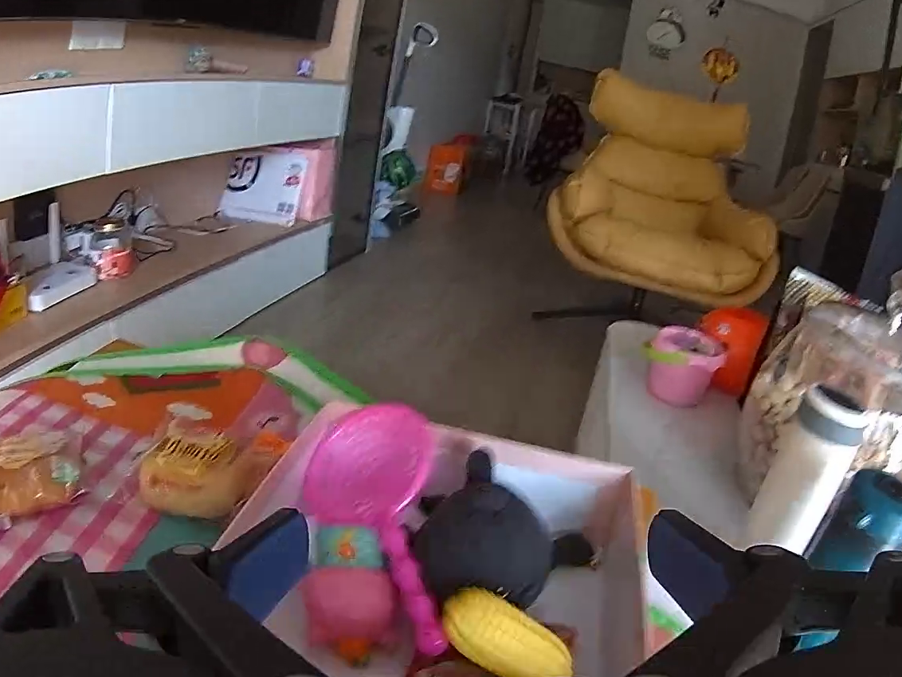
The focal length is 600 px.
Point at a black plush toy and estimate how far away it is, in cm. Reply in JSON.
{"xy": [483, 537], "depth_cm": 27.3}
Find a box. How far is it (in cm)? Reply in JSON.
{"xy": [576, 493], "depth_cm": 35.5}
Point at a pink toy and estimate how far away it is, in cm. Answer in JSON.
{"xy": [350, 605], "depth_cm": 26.5}
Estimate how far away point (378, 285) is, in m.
2.255
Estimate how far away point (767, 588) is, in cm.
7.8
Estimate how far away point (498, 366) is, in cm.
180.6
